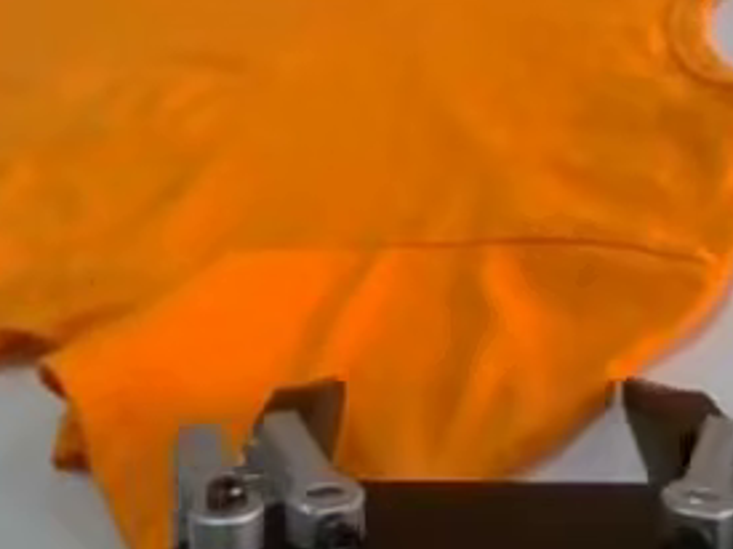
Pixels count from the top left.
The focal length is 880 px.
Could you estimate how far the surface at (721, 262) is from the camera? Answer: roughly 25.7 centimetres
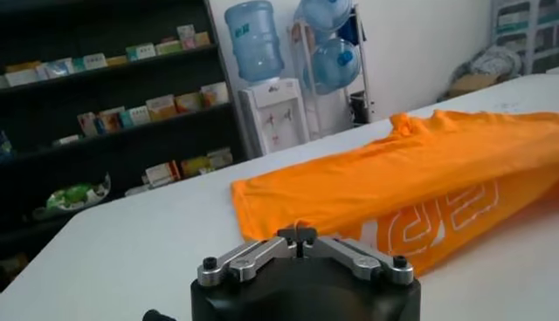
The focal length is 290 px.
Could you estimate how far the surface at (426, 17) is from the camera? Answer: roughly 208.7 centimetres
